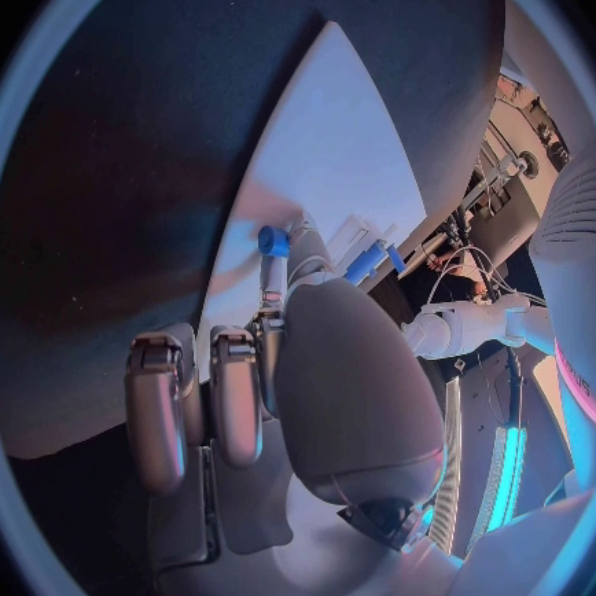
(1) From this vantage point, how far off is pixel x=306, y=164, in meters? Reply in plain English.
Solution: I'd say 0.087 metres.
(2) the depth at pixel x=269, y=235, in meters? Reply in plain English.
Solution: 0.106 metres.
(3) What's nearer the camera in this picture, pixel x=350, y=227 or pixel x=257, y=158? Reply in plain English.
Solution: Pretty sure it's pixel x=257, y=158.
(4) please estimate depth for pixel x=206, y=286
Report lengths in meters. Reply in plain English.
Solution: It's about 0.122 metres away.
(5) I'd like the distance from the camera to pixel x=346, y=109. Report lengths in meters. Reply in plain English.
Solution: Roughly 0.070 metres.
